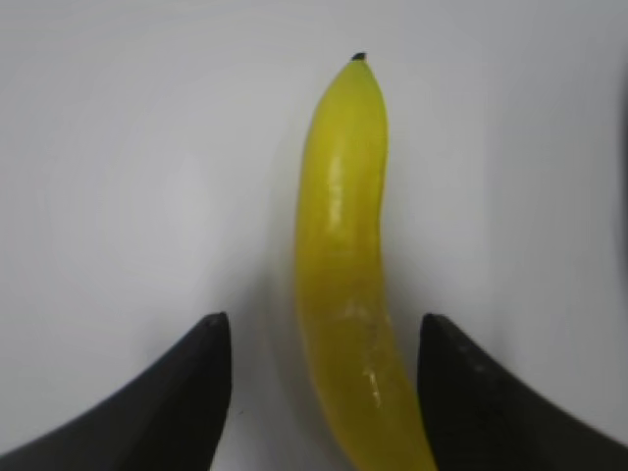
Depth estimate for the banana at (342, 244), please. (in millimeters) 143 millimeters
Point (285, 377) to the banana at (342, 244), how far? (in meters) 0.069 meters
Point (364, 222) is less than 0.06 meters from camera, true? no
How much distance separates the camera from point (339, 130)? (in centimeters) 14.6 centimeters
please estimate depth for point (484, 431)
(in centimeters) 8.0 centimeters
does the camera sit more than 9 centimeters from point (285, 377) yes
